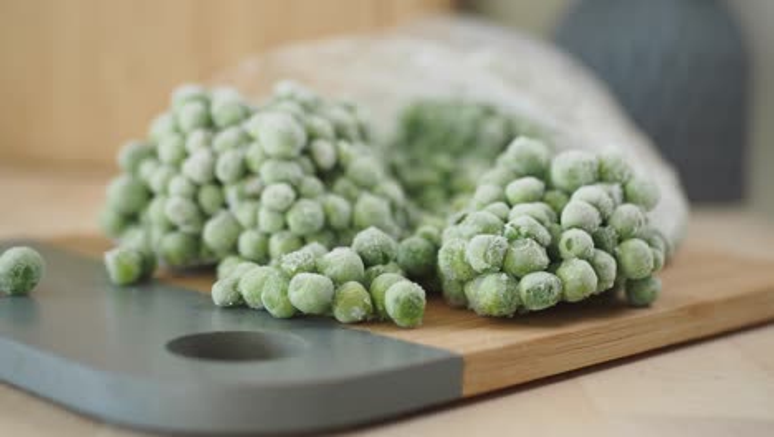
how wide the frost-covered pea at x=278, y=133 is? roughly 0.8 centimetres
For my depth test, please say which of the single green pea at x=493, y=295 and the crinkled plastic bag at x=475, y=80 is the farther object. I'd go with the crinkled plastic bag.
Compute the depth of the frost-covered pea at x=278, y=133 in camera coordinates. Depth: 31.9 centimetres.
